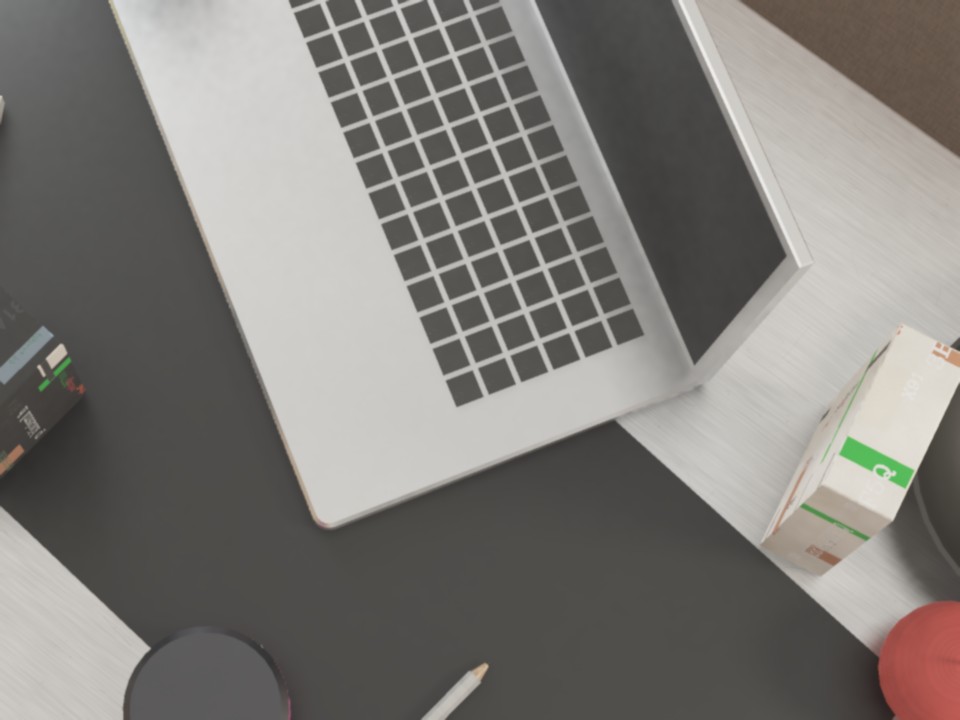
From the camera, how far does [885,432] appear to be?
1.106m

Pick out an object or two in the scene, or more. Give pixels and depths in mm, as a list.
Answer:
- laptop (464,219): 1289 mm

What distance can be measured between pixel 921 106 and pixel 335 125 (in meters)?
0.511

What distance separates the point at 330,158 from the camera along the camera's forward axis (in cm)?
129.4

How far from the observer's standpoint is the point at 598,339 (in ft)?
4.187

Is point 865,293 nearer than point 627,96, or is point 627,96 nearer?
point 627,96

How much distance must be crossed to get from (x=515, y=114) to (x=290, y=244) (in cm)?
14.6

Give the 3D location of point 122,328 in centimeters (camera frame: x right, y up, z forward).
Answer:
(-19.5, 1.7, 127.7)

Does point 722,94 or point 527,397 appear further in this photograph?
point 527,397

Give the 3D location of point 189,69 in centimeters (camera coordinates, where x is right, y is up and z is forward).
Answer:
(-16.2, 16.2, 130.2)

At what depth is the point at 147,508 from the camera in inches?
49.36

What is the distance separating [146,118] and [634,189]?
10.90 inches

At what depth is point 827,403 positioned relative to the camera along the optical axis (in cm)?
128.8

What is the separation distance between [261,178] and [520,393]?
0.186m

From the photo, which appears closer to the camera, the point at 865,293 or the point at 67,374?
the point at 67,374

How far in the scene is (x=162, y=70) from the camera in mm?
1301

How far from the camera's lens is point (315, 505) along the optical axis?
1247 millimetres

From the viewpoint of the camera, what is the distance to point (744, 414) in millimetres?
1284
